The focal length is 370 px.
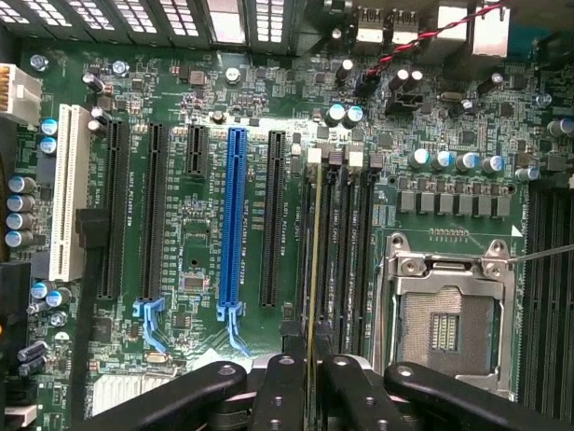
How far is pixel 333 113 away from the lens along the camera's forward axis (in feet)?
0.624

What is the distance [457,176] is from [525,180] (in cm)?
3.9

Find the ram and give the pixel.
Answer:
(314, 271)

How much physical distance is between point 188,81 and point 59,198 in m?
0.088

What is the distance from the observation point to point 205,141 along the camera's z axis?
0.188 metres

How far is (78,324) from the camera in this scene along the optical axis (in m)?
0.179

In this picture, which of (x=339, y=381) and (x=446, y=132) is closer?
(x=339, y=381)

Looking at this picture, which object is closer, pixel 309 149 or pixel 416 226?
pixel 309 149

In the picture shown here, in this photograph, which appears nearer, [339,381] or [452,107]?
[339,381]

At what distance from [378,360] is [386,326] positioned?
0.72 inches

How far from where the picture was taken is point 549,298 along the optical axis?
0.197 meters

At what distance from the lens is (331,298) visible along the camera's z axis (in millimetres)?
194

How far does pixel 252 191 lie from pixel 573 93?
18.9cm

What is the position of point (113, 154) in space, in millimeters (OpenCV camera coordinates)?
(-88, -31, 184)

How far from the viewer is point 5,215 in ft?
0.598

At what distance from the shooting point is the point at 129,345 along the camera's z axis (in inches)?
7.48

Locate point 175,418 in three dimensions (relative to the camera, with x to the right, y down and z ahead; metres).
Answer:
(-0.025, 0.046, 0.082)

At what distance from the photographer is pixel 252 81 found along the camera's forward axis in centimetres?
19.6
